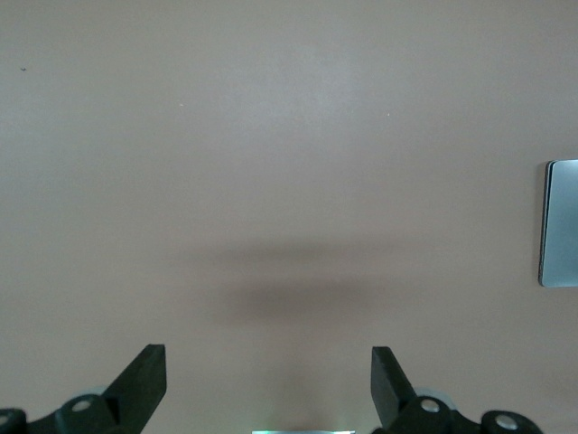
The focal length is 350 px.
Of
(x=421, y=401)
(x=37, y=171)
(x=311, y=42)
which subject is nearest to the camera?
(x=421, y=401)

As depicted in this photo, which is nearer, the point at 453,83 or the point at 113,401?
the point at 113,401

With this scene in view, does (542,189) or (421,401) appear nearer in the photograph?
(421,401)

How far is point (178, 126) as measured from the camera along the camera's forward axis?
0.561m

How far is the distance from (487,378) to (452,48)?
1.834 ft

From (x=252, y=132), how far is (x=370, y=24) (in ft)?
0.793

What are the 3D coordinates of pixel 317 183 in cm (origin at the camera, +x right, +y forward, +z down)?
(4.2, 56.9, -6.1)

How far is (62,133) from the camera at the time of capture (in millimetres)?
569

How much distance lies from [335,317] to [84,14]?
2.075 ft

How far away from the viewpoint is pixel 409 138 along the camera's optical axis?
552 millimetres

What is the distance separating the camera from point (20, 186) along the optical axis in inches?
23.11

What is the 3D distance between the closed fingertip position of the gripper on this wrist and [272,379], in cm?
52.0

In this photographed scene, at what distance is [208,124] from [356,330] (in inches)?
16.83

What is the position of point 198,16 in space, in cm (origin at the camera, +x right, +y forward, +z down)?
(-14.3, 53.1, -31.2)

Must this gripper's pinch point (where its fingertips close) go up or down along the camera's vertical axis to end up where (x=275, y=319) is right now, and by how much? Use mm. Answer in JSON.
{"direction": "down", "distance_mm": 110}

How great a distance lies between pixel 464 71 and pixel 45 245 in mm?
748

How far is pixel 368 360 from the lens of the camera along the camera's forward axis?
62.0 cm

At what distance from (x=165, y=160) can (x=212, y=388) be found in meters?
0.416

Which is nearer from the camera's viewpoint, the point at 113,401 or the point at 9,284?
the point at 113,401

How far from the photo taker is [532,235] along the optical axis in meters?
0.572

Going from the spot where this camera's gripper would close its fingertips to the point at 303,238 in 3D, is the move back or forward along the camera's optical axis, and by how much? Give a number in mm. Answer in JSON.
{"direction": "forward", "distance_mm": 421}

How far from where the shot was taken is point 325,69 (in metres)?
0.538

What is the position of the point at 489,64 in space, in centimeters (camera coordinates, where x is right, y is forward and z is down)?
(30.1, 53.0, -23.9)

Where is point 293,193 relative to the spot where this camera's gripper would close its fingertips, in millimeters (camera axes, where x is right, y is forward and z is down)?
(12, 409, -106)

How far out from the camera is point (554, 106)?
0.537 meters

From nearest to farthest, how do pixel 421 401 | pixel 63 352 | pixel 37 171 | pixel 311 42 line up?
pixel 421 401, pixel 311 42, pixel 37 171, pixel 63 352

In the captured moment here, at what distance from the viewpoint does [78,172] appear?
0.579 meters
